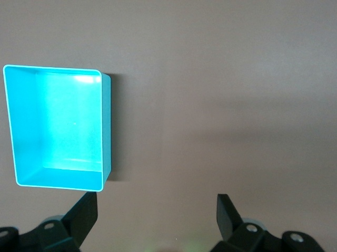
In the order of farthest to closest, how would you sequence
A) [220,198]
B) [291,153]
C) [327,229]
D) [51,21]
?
1. [327,229]
2. [291,153]
3. [51,21]
4. [220,198]

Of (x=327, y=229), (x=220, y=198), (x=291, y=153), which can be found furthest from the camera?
(x=327, y=229)

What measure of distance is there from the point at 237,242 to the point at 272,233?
73.2 centimetres

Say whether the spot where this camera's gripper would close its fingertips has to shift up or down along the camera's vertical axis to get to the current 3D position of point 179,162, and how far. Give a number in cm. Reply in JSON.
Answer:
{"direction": "down", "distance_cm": 4.3}

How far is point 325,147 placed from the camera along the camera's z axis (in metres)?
0.616

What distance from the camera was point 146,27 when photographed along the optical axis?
557 mm

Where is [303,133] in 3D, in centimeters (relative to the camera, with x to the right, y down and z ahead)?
(40.1, 1.5, 60.8)

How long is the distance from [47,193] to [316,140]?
2.848ft

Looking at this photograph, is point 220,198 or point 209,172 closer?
point 220,198

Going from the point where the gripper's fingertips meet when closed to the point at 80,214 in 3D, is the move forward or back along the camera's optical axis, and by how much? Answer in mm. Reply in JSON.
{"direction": "back", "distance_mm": 41}

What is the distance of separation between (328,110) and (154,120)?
51.4 cm

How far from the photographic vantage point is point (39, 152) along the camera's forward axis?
628 mm

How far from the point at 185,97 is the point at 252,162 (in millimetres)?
291

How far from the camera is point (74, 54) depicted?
22.67 inches

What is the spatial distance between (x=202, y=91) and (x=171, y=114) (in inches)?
4.39

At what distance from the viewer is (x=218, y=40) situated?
22.01 inches

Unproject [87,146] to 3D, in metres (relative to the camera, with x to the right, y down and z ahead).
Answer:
(-0.258, 0.058, 0.633)

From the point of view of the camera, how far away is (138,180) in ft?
2.143

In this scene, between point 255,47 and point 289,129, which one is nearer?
point 255,47

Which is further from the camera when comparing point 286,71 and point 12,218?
point 12,218

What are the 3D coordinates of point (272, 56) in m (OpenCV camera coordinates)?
(0.285, -0.201, 0.565)

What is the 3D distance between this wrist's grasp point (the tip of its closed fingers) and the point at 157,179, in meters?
0.498

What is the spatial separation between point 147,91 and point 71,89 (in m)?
0.223

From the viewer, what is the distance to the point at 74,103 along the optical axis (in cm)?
60.6

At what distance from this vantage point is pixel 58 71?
552mm

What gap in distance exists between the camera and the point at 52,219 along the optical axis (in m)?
0.110

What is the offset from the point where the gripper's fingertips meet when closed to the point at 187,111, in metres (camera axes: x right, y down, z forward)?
(0.061, -0.112, 0.438)
